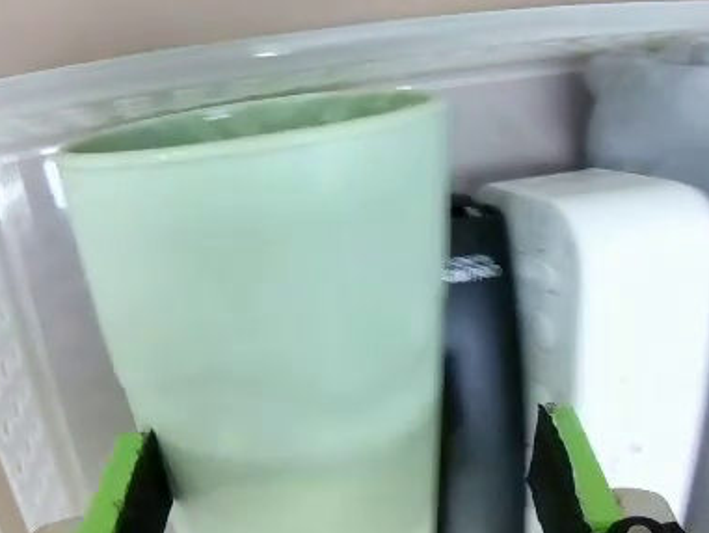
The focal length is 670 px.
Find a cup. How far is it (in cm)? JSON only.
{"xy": [261, 237], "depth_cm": 10.6}
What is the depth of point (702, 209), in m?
0.158
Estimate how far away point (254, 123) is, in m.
0.119
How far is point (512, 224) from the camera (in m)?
0.181
